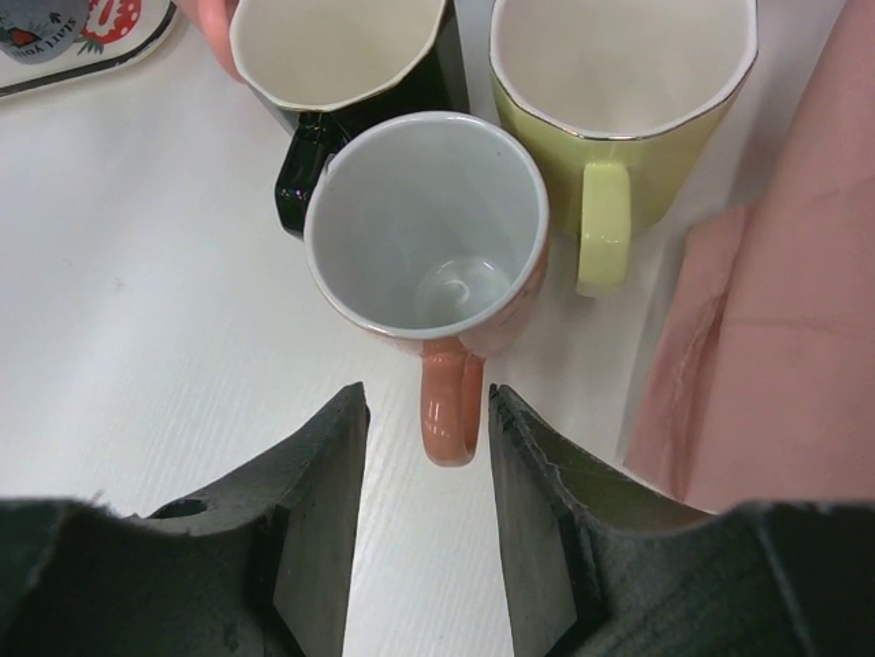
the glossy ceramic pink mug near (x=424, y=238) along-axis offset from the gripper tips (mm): 116
